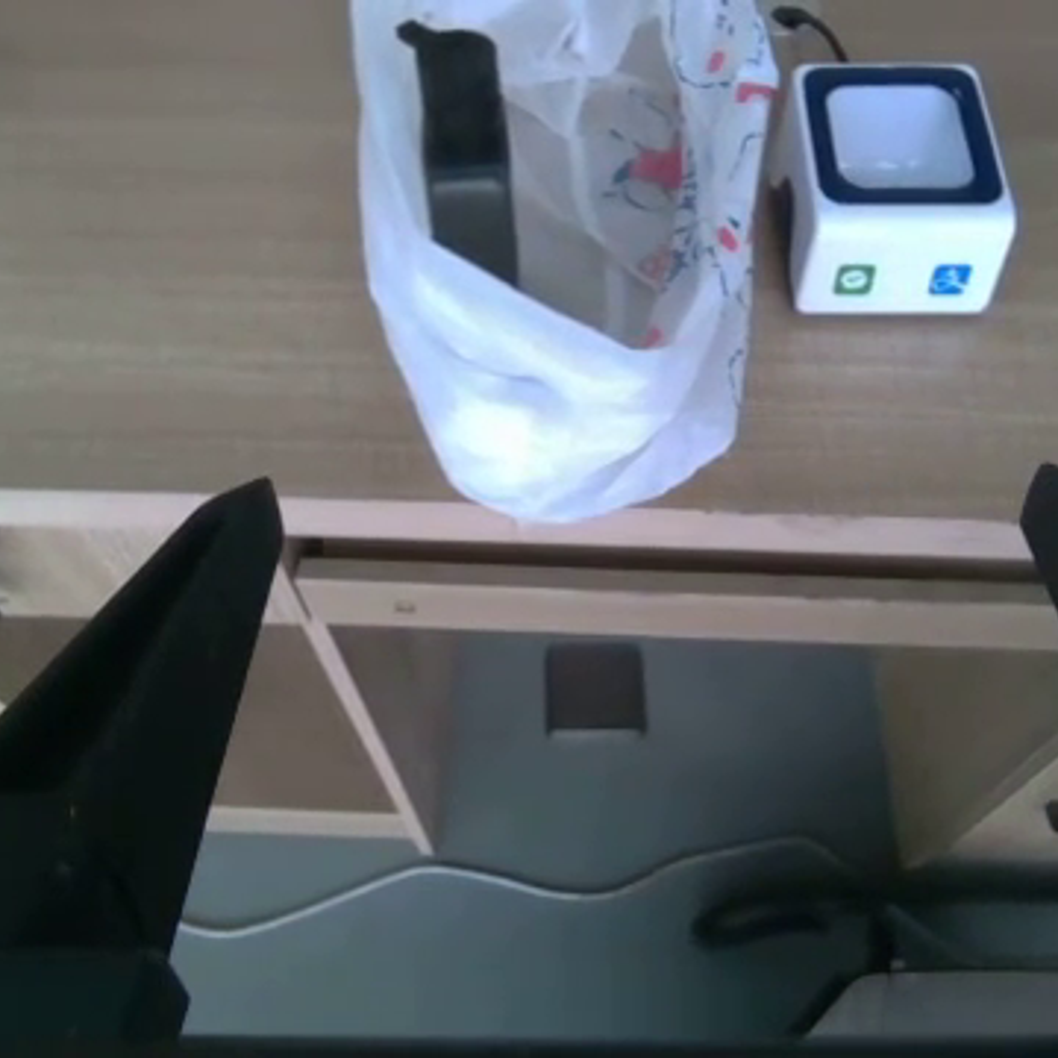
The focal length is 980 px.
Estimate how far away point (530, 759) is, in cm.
110.5
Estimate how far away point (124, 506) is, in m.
0.42
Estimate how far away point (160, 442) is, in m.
0.43
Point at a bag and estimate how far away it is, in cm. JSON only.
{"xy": [574, 371], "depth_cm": 32.3}
